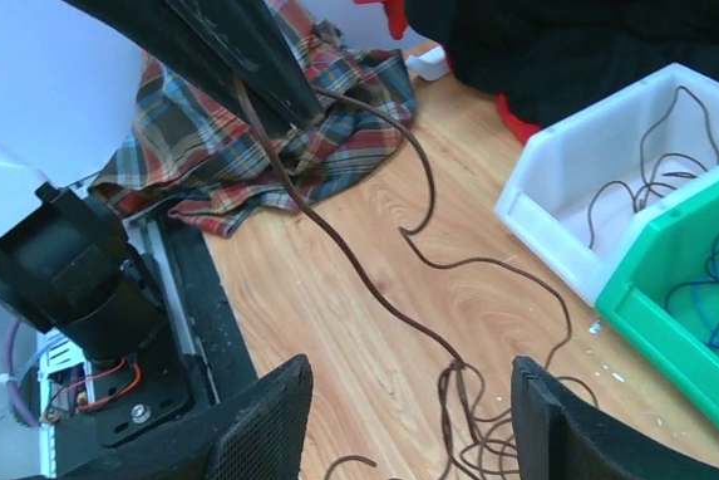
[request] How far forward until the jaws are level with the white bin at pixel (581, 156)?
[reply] Still 27.9 centimetres.
